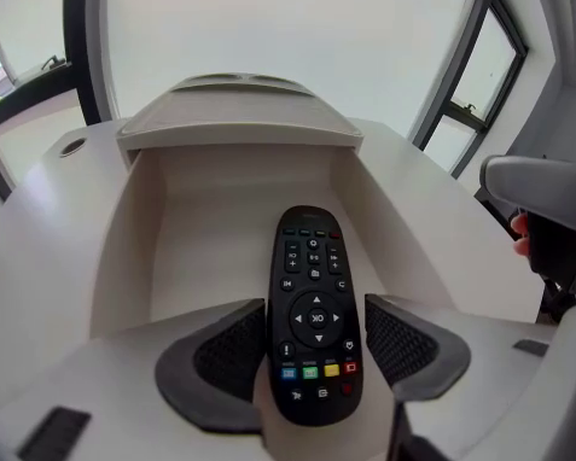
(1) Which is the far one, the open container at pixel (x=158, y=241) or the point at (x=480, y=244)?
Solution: the point at (x=480, y=244)
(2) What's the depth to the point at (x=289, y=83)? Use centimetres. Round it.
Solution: I'd estimate 24 cm.
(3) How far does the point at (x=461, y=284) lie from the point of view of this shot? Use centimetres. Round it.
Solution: Maybe 15 cm.
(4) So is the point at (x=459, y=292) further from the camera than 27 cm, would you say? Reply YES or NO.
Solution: NO
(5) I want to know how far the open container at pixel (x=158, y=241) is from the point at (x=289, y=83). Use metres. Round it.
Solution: About 0.28 m apart.
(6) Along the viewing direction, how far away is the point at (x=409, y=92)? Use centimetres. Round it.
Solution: 69 cm, roughly.
